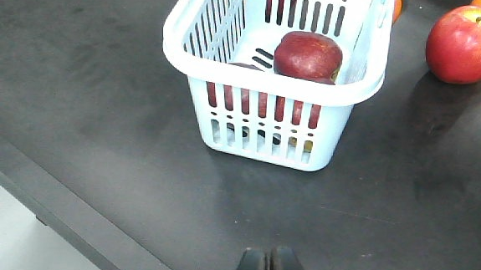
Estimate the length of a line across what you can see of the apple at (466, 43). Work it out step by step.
True size ≈ 9.8 cm
Edges: (466, 5), (466, 83)
Size in pixels = 83 - 5 = 78 px
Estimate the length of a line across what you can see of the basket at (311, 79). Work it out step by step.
True size ≈ 17.1 cm
Edges: (188, 79), (382, 79)
Size in pixels = 382 - 188 = 194 px
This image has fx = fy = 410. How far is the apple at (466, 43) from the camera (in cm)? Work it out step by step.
Depth = focal length × true size / size in pixels = 410 × 9.8 / 78 = 51.5 cm
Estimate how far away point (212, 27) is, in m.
0.452
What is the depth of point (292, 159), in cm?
45.6
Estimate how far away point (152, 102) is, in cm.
52.2
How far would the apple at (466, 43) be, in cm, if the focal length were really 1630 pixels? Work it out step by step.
Depth = focal length × true size / size in pixels = 1630 × 9.8 / 78 = 204.8 cm
